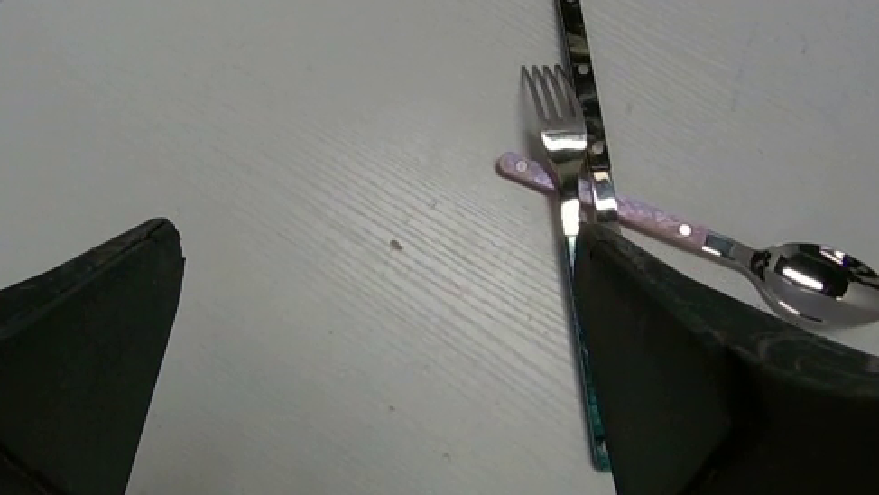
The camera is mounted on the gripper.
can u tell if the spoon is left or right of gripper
Right.
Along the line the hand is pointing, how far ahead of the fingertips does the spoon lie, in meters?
About 0.10 m.
